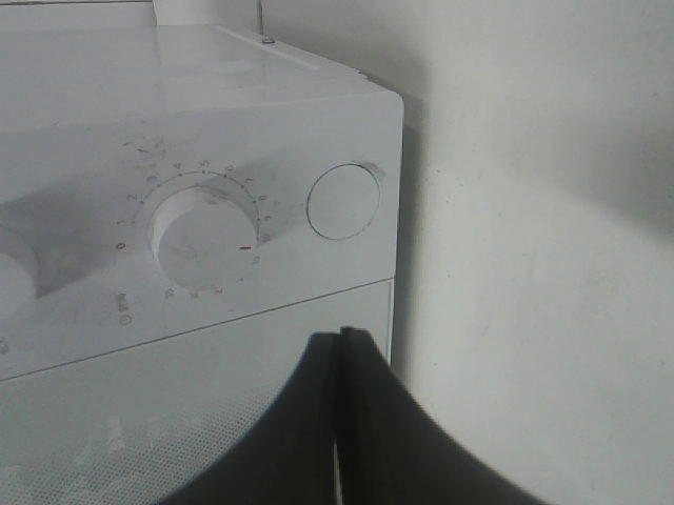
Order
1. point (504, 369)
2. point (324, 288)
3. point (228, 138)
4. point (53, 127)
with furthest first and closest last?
point (324, 288)
point (504, 369)
point (228, 138)
point (53, 127)

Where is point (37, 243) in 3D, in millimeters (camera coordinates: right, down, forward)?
(-103, 4, 182)

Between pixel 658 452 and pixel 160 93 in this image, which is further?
pixel 160 93

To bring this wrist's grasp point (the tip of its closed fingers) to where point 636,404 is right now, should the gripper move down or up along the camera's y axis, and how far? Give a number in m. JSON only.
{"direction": "down", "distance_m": 0.021}

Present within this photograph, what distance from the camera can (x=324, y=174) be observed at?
0.714ft

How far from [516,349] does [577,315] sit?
0.126 feet

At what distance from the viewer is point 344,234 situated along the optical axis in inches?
9.19

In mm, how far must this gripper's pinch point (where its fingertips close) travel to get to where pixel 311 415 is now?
40

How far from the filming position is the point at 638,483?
167 mm

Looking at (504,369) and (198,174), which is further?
(504,369)

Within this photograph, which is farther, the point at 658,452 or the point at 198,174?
the point at 198,174

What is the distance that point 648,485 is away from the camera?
0.164m

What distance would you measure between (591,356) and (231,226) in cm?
13.1

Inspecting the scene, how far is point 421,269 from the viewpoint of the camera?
0.265 meters

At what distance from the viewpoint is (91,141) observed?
177mm

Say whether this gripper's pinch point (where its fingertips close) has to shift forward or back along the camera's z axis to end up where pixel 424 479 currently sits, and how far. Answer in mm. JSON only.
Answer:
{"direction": "back", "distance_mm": 57}

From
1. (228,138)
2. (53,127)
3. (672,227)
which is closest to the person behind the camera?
(672,227)

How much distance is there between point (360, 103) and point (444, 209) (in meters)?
0.062

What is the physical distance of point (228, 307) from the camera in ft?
0.737

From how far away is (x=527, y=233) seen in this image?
0.630 feet

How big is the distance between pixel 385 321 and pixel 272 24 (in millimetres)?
251

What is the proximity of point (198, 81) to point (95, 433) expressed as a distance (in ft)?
0.515

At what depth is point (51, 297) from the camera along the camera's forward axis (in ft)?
0.629

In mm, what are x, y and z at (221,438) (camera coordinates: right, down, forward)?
(-55, 99, 253)

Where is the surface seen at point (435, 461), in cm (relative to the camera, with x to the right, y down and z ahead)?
(1.3, 3.0, 6.8)

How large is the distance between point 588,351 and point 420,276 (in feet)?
0.333

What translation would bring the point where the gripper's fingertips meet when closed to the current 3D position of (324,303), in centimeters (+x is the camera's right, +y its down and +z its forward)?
(-0.6, 0.2, 12.5)
